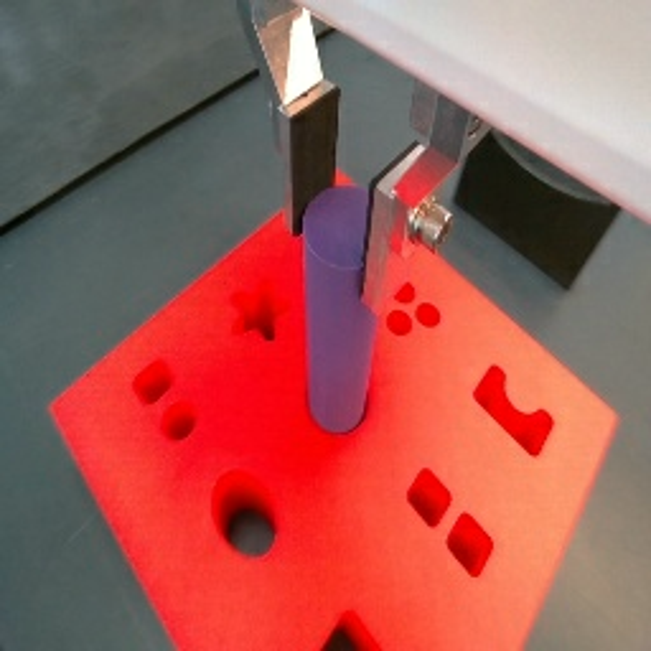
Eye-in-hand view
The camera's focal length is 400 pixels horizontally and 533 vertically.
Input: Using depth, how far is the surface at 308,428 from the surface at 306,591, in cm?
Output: 6.0 cm
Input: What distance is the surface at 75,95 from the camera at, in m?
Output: 0.347 m
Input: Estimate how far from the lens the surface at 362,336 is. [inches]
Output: 6.7 in
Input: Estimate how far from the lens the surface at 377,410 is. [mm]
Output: 221 mm
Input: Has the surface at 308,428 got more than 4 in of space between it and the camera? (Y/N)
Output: Y
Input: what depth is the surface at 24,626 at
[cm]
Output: 20.9 cm
